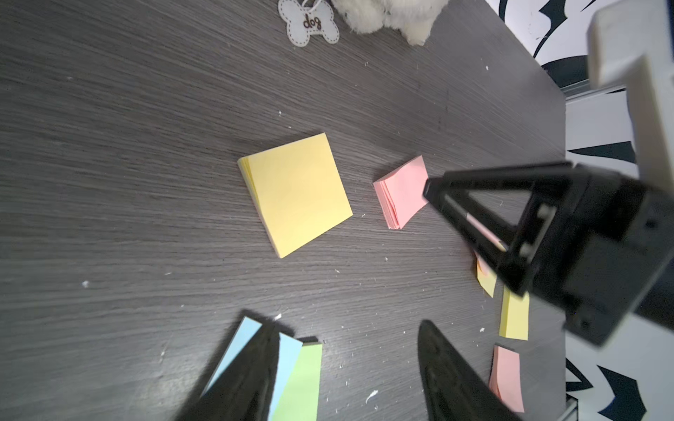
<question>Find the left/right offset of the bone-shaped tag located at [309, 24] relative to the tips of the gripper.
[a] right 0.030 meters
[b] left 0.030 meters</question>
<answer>[b] left 0.030 meters</answer>
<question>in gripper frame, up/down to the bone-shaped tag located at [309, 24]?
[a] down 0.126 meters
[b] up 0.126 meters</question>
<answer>[b] up 0.126 meters</answer>
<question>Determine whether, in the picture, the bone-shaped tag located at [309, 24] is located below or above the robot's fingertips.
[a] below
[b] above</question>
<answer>[b] above</answer>
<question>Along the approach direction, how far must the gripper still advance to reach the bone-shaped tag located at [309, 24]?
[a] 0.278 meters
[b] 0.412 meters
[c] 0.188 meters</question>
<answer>[c] 0.188 meters</answer>
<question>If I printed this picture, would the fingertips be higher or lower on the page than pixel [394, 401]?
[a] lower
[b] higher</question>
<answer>[b] higher</answer>
